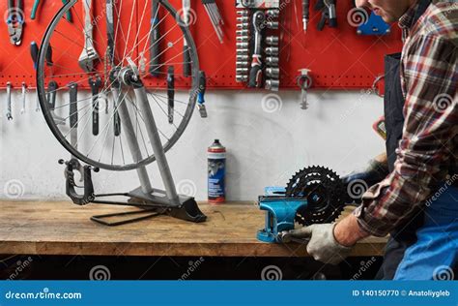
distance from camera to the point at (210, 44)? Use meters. 2.92
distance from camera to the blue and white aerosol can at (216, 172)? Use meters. 2.91
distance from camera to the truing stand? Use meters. 2.77
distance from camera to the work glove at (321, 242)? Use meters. 2.31
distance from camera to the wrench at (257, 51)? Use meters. 2.85
